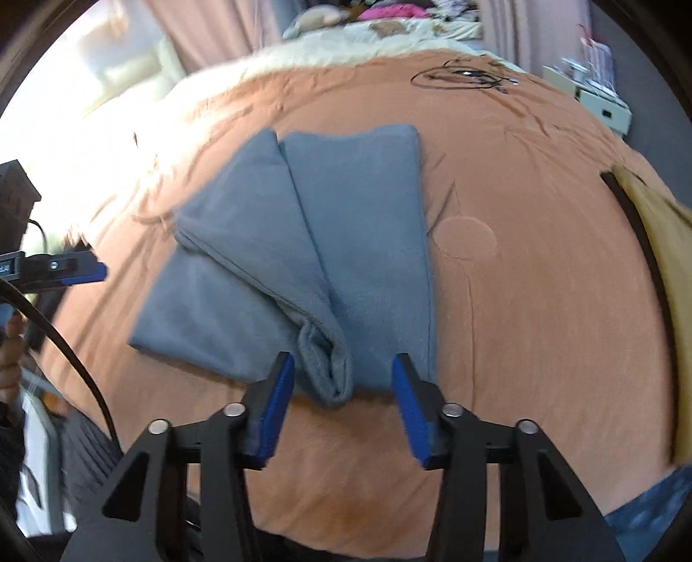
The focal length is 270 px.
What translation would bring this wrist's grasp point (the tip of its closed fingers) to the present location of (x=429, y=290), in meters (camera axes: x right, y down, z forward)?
(0.065, -0.034, 0.066)

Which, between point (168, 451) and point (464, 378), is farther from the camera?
point (464, 378)

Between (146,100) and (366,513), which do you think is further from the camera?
(146,100)

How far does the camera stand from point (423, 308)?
7.37 inches

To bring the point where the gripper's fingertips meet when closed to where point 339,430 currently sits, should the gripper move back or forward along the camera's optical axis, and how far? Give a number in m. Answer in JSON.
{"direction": "forward", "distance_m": 0.035}

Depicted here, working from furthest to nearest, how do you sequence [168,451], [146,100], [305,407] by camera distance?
1. [146,100]
2. [305,407]
3. [168,451]

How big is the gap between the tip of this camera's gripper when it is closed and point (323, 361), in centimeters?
4.0

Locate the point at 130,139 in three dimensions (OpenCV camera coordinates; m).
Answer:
(-0.886, -0.621, 0.746)

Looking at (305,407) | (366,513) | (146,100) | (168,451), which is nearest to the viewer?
(168,451)

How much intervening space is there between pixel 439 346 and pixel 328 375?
7.7 cm

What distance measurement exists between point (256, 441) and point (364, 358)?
0.118 metres

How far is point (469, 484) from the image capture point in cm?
4.7

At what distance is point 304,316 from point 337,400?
5.8cm

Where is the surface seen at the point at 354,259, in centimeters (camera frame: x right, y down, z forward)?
(1.0, -2.2, 22.0)

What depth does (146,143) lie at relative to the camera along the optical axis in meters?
0.730

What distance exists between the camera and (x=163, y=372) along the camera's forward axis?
0.711ft

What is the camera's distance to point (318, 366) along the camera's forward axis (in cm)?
16.3

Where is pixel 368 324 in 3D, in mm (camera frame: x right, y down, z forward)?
(19, 26, 190)

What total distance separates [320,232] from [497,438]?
211 millimetres

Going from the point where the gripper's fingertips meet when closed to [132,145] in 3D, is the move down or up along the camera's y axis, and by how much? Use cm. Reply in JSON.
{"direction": "up", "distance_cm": 62.2}

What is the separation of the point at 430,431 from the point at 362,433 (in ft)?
0.340

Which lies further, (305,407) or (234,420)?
(305,407)

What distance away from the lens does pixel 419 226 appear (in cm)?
22.6

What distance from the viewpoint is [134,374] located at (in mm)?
224

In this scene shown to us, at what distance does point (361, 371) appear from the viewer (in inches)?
6.86

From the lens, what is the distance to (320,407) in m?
0.175

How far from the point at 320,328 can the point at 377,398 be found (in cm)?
6.2
